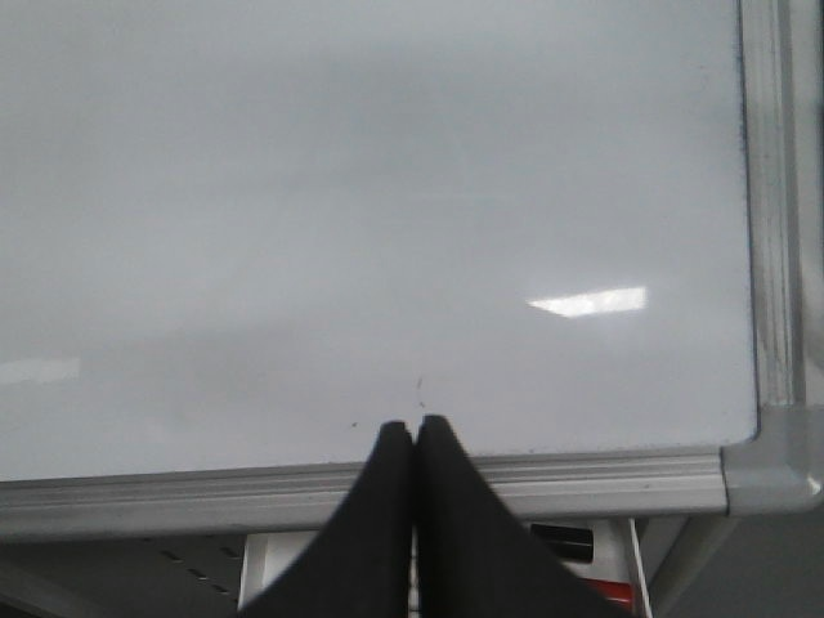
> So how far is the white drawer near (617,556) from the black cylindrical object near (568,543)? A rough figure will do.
Around 26 millimeters.
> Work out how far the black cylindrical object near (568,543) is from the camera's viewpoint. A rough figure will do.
Around 318 millimeters.
